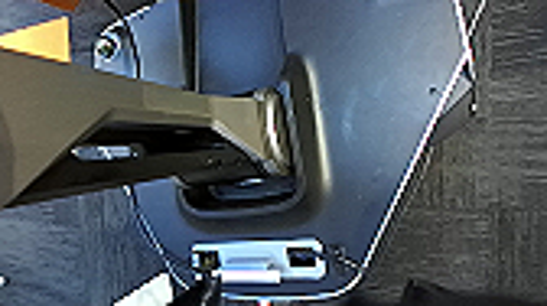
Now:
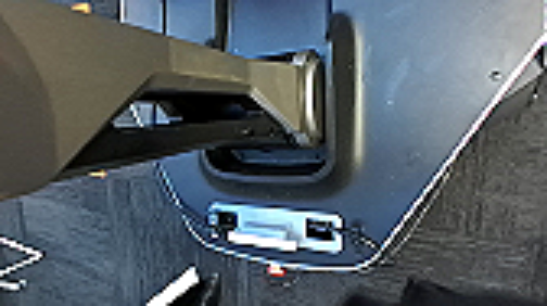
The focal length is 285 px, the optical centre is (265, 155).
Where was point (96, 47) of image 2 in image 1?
moved
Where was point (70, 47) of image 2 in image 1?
moved
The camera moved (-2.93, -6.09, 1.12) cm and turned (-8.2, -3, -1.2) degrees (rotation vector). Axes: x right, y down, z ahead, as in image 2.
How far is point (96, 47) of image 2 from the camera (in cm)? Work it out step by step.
Same point in image 1: it moved, so can't triangulate
Estimated depth: about 13.4 cm
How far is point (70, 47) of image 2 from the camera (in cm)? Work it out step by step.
Same point in image 1: it moved, so can't triangulate
Estimated depth: about 12.3 cm
